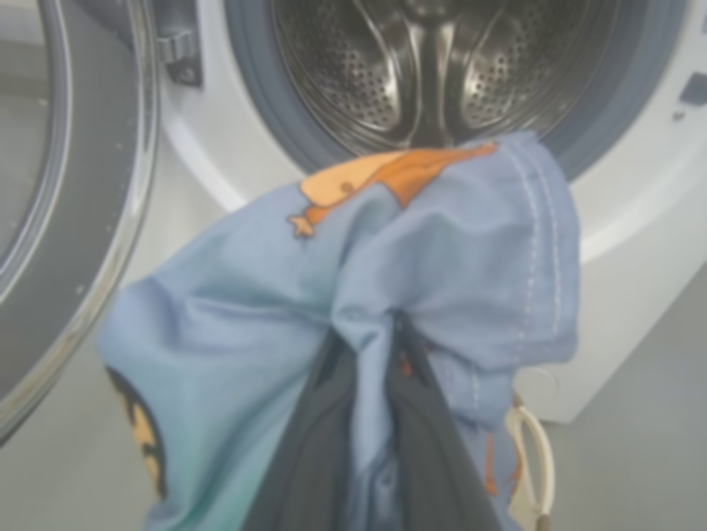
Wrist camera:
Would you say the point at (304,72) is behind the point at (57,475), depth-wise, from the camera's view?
No.

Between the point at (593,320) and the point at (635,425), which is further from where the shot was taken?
point at (635,425)

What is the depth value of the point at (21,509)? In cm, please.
46.1

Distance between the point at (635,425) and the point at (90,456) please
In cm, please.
72.1

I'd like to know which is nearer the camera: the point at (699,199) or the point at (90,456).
point at (699,199)

